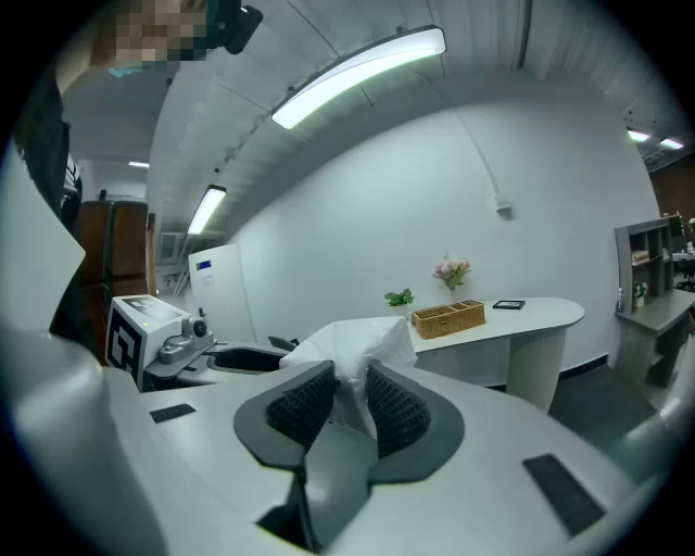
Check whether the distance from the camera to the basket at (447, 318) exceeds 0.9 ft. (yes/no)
yes
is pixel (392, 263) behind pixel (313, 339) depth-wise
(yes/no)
yes
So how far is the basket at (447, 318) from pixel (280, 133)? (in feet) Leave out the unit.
7.0
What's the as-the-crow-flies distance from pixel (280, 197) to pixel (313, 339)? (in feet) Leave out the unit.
6.7
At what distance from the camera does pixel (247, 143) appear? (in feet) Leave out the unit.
4.1
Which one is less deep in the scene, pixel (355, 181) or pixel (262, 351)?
pixel (262, 351)
